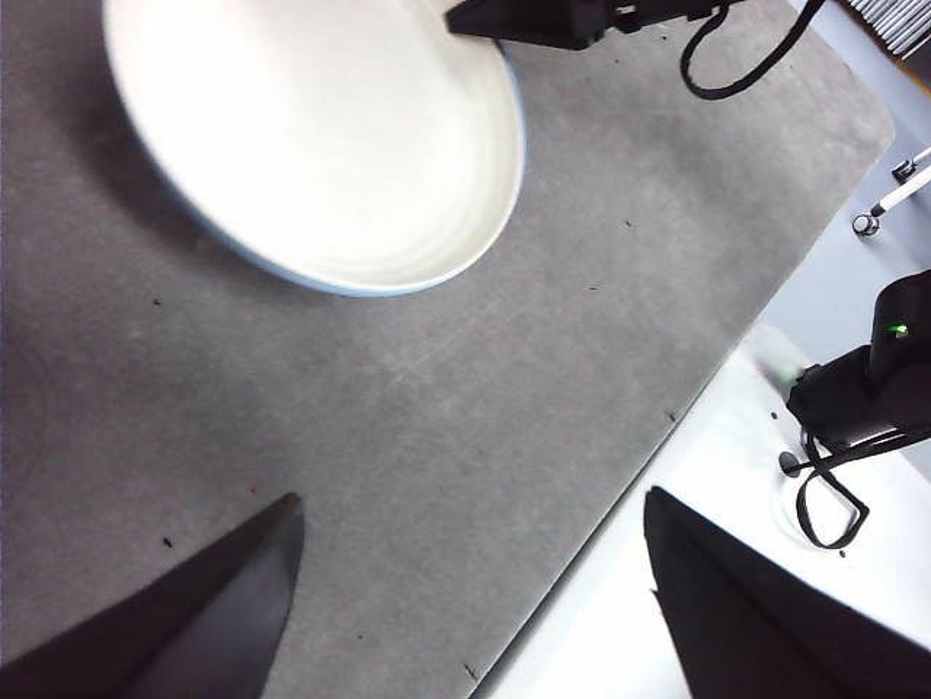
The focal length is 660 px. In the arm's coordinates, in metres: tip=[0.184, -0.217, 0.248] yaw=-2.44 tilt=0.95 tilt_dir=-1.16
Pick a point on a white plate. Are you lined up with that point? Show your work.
White plate: at (344, 137)
Spot straight below the gripper: (297, 653)
Offset right in the image ≈ -0.017 m, after correcting for the viewing angle (in raw pixels, the point is right of the landing spot)
Offset up in the image ≈ 0.266 m
Image right, in the arm's axes = (cos(yaw), sin(yaw)) = (cos(-2.44), sin(-2.44)) = (-0.764, -0.645)
Image up, in the arm's axes = (-sin(yaw), cos(yaw)) = (0.645, -0.764)
Move = offset right * image right + offset up * image up = -0.017 * (-0.764, -0.645) + 0.266 * (0.645, -0.764) = (0.185, -0.192) m
Target = tip + move = (0.184, -0.217) + (0.185, -0.192) = (0.369, -0.409) m
Distance to move = sqrt(0.185^2 + (-0.192)^2) = 0.267 m
Lined up (within 0.02 m)? 0.267 >= 0.02, so no
